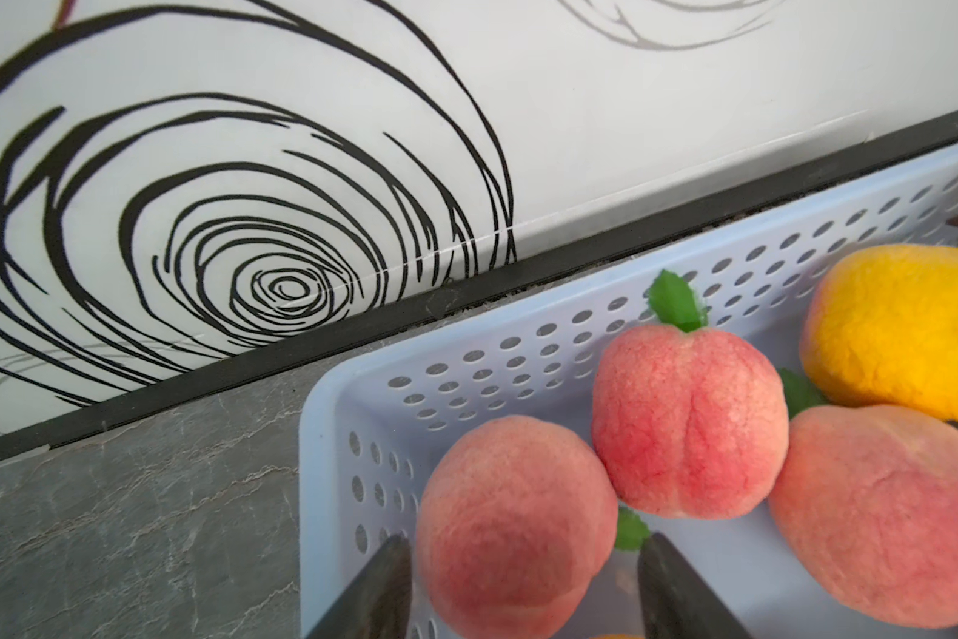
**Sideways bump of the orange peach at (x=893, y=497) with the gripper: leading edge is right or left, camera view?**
Right.

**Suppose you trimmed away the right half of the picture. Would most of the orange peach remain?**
No.

